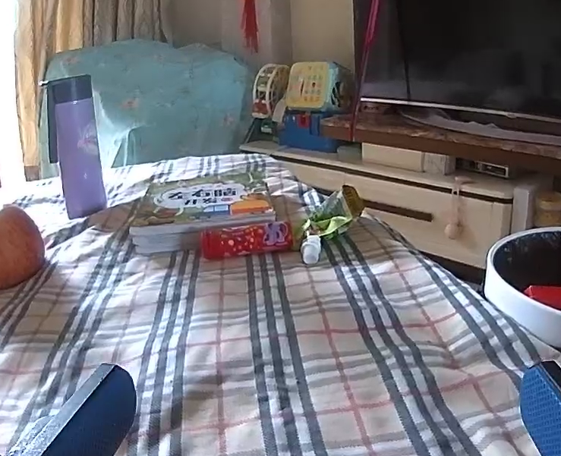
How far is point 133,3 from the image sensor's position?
8.080 feet

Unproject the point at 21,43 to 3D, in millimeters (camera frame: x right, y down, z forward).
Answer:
(-1370, -952, 2042)

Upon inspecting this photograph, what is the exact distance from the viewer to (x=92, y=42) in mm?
2364

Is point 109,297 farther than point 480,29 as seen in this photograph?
No

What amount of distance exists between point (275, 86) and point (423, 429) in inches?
70.62

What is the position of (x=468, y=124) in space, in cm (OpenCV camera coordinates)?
(55.9, -31.4, 130.6)

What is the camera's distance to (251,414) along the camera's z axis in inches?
10.11

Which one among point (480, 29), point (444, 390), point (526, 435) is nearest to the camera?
point (526, 435)

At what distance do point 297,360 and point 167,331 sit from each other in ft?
0.342

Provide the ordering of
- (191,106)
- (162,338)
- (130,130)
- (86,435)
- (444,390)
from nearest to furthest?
(86,435) < (444,390) < (162,338) < (130,130) < (191,106)

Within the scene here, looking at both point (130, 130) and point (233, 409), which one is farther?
point (130, 130)

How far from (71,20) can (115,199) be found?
212.1cm

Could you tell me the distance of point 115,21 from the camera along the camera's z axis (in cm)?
243.1

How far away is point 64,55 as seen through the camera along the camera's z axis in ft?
7.056

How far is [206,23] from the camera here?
2.451 m

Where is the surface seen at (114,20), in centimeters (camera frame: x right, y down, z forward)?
(-98.9, -119.7, 242.3)

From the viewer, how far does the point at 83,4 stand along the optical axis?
88.12 inches

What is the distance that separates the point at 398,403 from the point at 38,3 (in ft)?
8.493

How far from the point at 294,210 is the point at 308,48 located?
1636 mm

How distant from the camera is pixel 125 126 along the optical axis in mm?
1741

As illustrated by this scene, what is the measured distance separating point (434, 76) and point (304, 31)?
802 millimetres

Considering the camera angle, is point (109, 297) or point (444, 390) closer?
point (444, 390)

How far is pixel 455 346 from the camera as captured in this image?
0.302m
